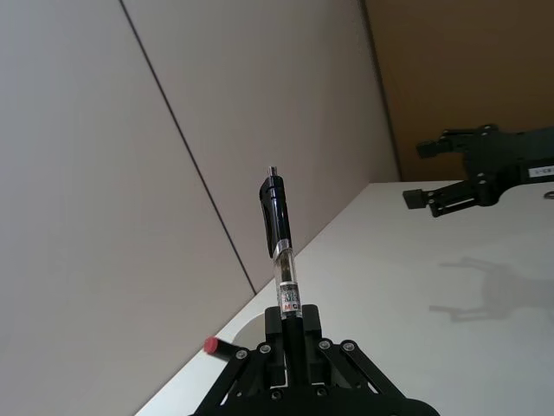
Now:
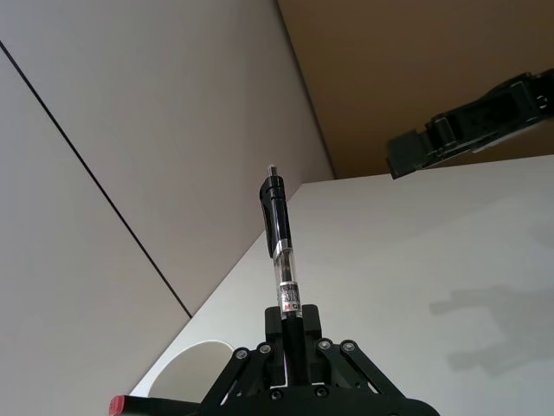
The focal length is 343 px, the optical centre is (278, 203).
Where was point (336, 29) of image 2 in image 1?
[419, 31]
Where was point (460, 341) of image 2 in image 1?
[538, 345]
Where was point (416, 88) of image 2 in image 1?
[500, 93]
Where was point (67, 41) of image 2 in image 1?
[178, 31]
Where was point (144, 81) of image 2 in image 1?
[236, 71]
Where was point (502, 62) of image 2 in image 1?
out of view
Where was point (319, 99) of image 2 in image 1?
[393, 100]
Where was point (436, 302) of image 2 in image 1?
[511, 305]
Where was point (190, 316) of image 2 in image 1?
[254, 293]
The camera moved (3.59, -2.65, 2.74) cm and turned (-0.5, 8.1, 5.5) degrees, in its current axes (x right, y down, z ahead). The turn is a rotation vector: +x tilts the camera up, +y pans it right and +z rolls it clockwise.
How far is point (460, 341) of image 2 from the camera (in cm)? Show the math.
In image 1: (538, 345)
Lens distortion: small
Without the rotation = (538, 345) rotated by (0.5, -8.1, -5.5) degrees = (479, 308)
Parallax in y = 308 - 341 = -33 px
Pixels from centre = 308 - 203 = 105 px
Depth = (focal length * move down - pixels from centre * move ahead) / parallax = (343 * (-2.65) - 105 * 2.74) / (-33) = (-908.95 - 287.7) / (-33) = -1196.65 / (-33) = 36.3 cm
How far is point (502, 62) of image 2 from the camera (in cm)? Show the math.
In image 1: out of view, so can't triangulate
Estimated depth ≈ 60.5 cm
